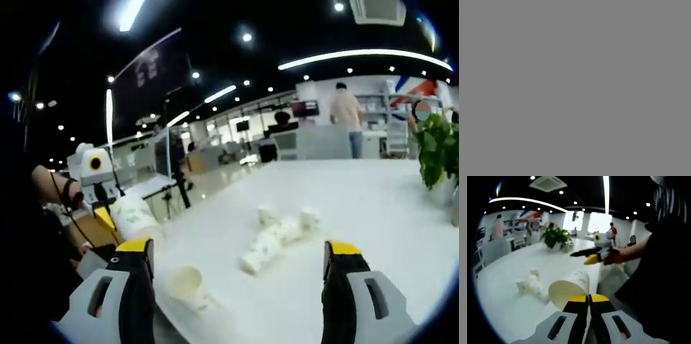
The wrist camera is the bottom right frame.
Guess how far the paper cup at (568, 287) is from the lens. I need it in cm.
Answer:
approx. 9.9 centimeters
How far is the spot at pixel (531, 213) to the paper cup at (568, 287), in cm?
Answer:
approx. 608.1 centimeters
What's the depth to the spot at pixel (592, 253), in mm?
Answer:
approx. 343 millimeters
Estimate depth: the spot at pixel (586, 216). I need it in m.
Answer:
approx. 4.682 meters
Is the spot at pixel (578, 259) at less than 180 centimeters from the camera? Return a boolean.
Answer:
true
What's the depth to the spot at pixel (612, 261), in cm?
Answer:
approx. 31.8 centimeters
